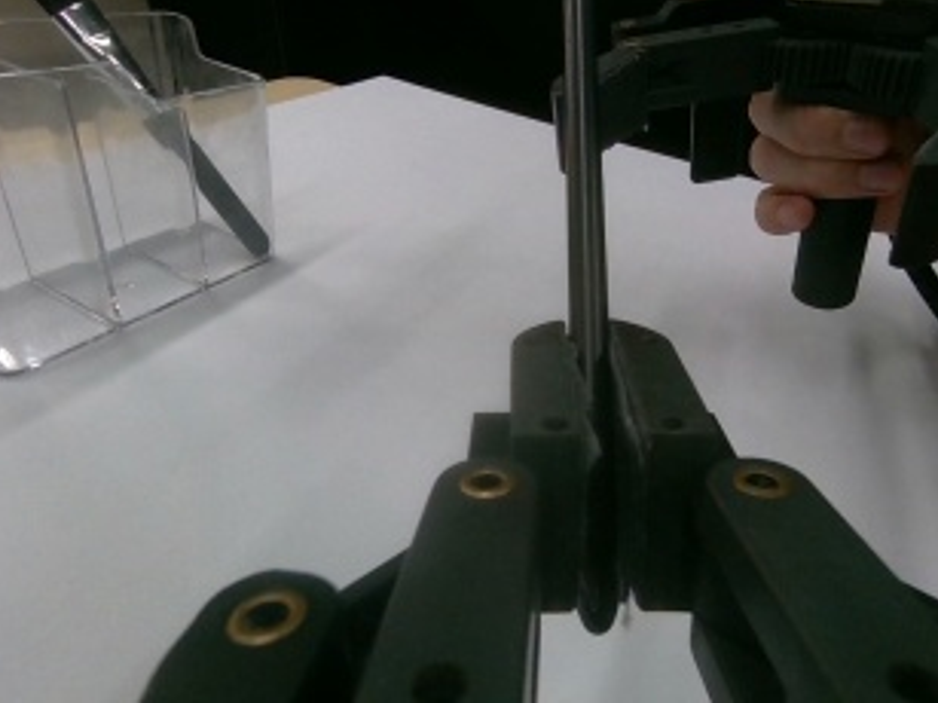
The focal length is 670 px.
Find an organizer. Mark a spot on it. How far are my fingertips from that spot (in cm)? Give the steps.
Where the fingertips would meet: at (579, 380), depth ≈ 11.4 cm
Organizer: at (53, 230), depth ≈ 22.3 cm
Forward = object depth - fingertip depth = 22.3 - 11.4 = 10.9 cm
Right of the fingertips ≈ -16.9 cm
Down from the fingertips ≈ -4.3 cm
Straight-line distance = √(forward² + right² + down²) = √(10.9² + (-16.9)² + (-4.3)²) = 20.6 cm
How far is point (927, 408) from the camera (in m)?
0.299
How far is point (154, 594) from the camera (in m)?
0.174
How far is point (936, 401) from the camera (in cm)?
30.4
